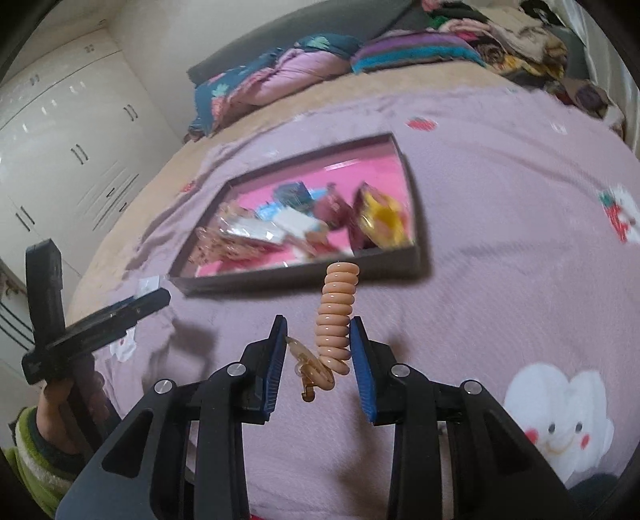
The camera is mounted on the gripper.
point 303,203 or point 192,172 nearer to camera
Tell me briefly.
Looks like point 303,203.

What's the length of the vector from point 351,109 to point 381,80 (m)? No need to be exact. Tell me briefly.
I'd say 0.37 m.

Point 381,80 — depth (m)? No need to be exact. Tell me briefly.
I'd say 0.69 m.

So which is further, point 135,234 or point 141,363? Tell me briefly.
Probably point 135,234.

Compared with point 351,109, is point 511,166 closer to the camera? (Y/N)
Y

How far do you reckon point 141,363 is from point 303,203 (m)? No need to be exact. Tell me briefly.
Best guess: 0.33 m.

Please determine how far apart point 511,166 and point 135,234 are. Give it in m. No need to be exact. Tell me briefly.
About 0.97 m.

